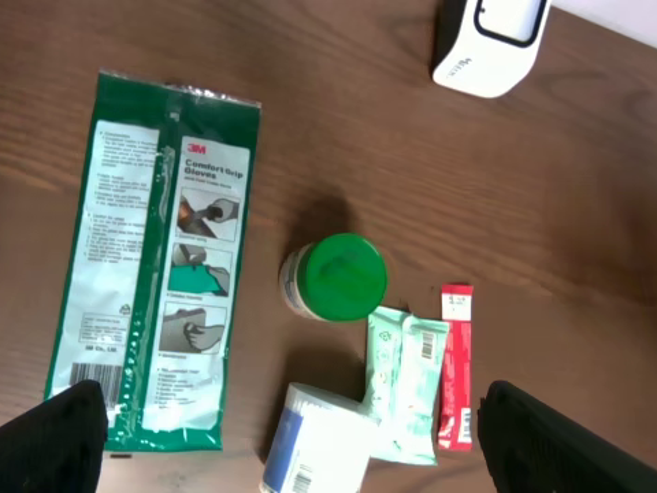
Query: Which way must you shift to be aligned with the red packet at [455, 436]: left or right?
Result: right
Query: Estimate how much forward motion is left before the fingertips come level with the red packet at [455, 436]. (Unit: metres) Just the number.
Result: 0.227
